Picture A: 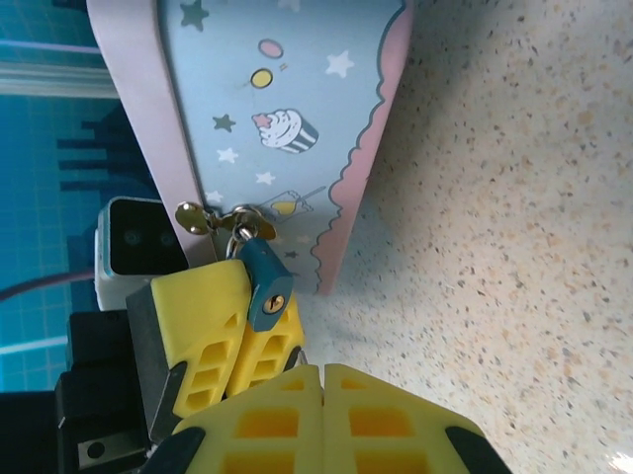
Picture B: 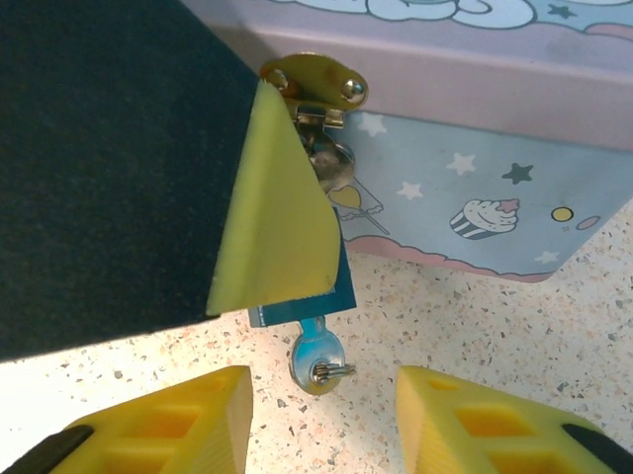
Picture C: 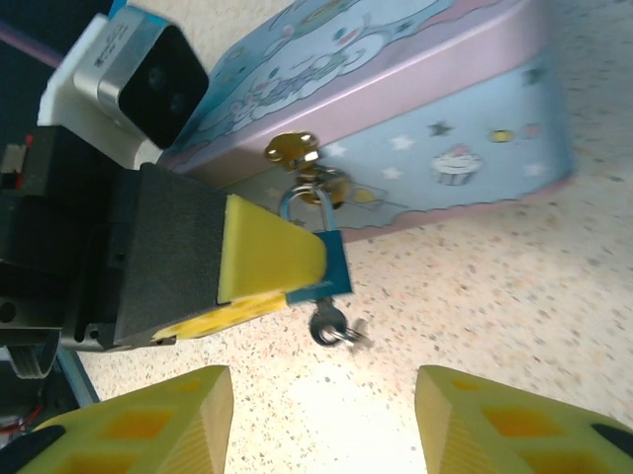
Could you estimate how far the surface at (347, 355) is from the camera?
236 mm
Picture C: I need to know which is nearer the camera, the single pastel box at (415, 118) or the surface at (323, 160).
the single pastel box at (415, 118)
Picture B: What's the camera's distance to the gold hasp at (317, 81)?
80 mm
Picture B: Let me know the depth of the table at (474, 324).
181 mm
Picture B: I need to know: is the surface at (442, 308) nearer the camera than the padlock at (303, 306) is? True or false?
false
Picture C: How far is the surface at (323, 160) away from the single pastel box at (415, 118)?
37 mm
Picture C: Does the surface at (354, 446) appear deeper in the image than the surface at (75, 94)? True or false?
true
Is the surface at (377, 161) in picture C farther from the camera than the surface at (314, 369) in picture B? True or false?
true
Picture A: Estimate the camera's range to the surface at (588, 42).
117 mm
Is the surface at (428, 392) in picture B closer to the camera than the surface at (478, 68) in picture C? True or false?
true
